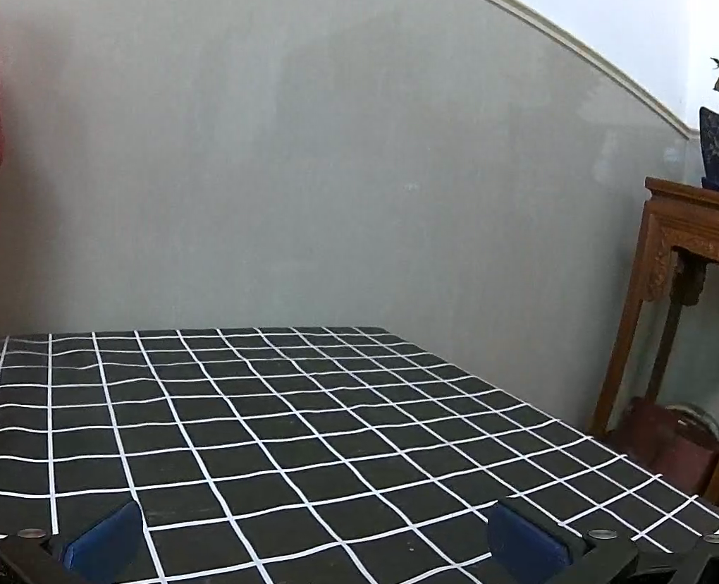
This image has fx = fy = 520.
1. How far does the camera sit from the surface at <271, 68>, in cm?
58.2
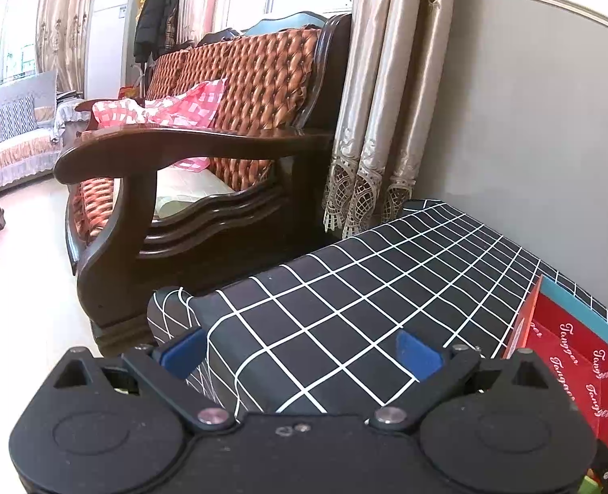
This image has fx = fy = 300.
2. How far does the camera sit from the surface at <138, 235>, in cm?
49.2
